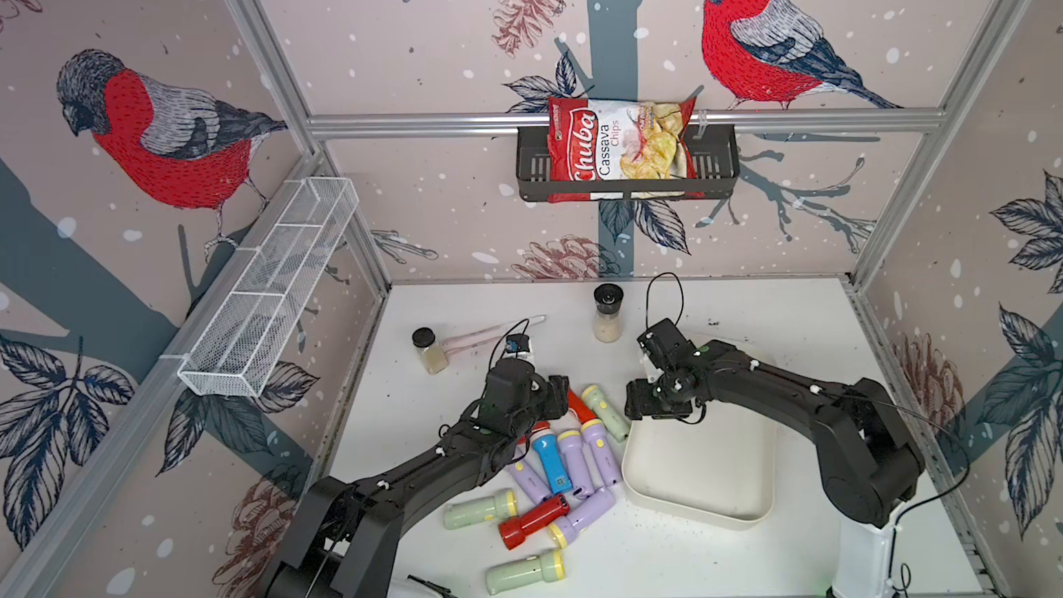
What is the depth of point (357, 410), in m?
1.030
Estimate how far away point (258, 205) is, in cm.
85.9
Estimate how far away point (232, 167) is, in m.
0.790
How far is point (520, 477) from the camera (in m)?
0.885
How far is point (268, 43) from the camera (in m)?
0.822
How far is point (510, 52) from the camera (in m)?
0.884
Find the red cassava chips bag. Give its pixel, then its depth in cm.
(589, 138), 88.6 cm
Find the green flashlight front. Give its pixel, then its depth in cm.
(550, 564), 78.1 cm
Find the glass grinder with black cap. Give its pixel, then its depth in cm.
(607, 297), 104.9 cm
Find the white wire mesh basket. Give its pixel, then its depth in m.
(280, 262), 0.836 m
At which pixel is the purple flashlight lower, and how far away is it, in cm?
(583, 514), 83.9 cm
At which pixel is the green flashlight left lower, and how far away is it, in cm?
(503, 503), 84.7 cm
